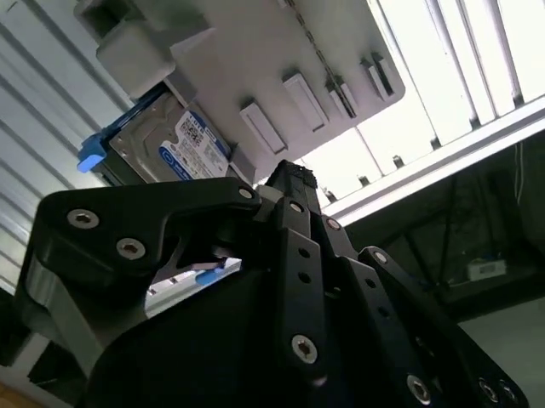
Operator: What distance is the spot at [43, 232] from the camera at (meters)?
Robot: 0.069 m.
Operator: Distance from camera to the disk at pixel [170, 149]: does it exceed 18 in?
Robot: No.
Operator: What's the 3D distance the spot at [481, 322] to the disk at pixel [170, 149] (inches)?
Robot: 72.6 in.
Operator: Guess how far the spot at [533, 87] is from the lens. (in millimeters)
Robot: 308 mm.
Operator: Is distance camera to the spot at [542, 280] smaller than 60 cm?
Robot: No.
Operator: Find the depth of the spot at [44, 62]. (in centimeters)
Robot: 30.7 cm.
